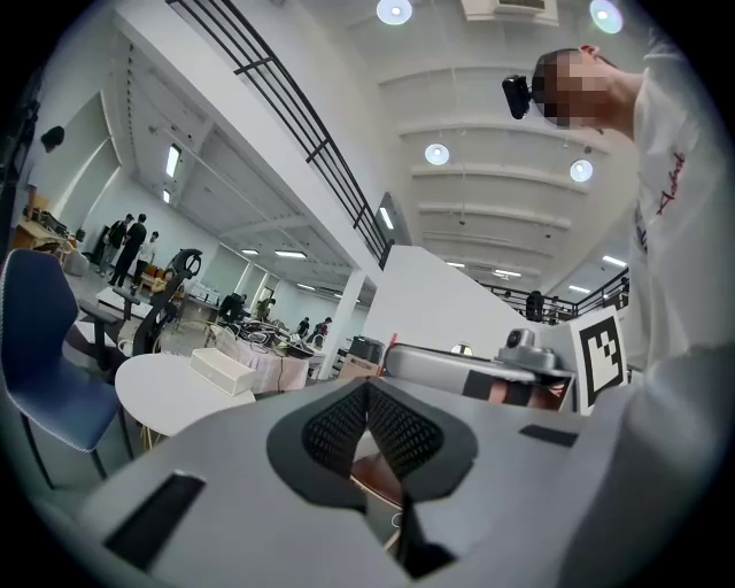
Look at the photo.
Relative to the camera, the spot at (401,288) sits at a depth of 413 centimetres.
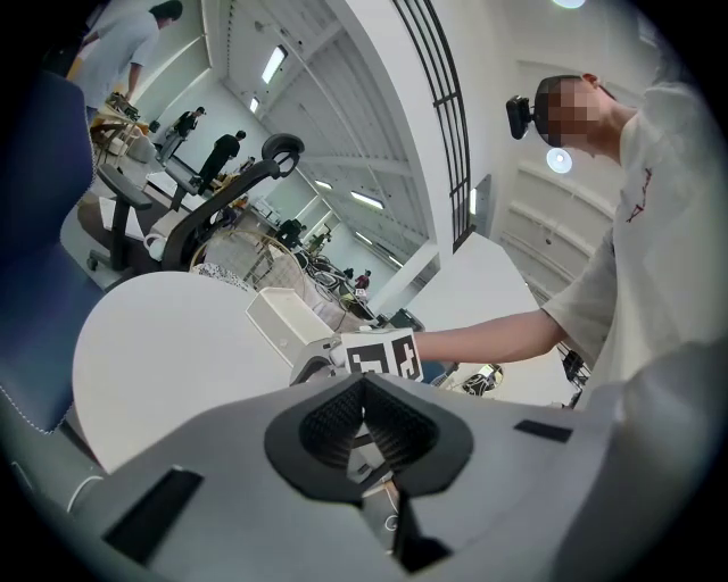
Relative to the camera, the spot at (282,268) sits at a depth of 122 centimetres.
